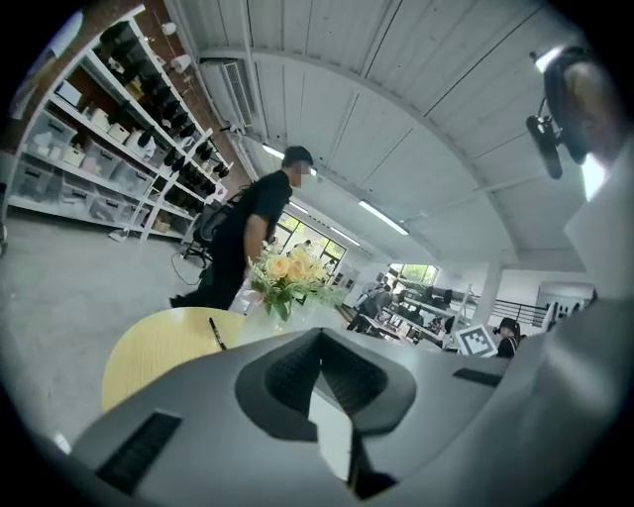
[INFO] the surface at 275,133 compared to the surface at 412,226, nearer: The surface at 275,133
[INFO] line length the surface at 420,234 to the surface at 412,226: 0.3 m
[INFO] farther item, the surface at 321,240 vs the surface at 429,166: The surface at 321,240
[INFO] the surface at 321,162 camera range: 2.7 m
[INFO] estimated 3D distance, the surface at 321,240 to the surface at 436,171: 3.5 m
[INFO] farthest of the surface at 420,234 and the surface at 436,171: The surface at 420,234
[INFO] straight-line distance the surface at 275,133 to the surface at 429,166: 2.8 m
